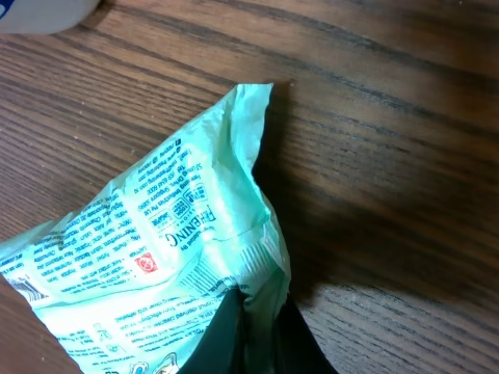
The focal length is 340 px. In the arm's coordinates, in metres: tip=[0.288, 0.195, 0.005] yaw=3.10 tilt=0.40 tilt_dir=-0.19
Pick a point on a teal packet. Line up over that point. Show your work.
Teal packet: at (125, 270)
Going straight down, the gripper lands at: (263, 309)
Offset right in the image ≈ -0.043 m
Offset up in the image ≈ 0.005 m
Image right, in the arm's axes = (cos(yaw), sin(yaw)) = (cos(3.10), sin(3.10)) = (-0.999, 0.042)
Image up, in the arm's axes = (-sin(yaw), cos(yaw)) = (-0.042, -0.999)
Move = offset right × image right + offset up × image up = -0.043 × (-0.999, 0.042) + 0.005 × (-0.042, -0.999) = (0.043, -0.007) m
Goal = tip + move = (0.288, 0.195) + (0.043, -0.007) = (0.331, 0.188) m
Length of the move = √(0.043² + (-0.007)²) = 0.044 m
Lined up already (within 0.02 m)? 0.044 ≥ 0.02, so no
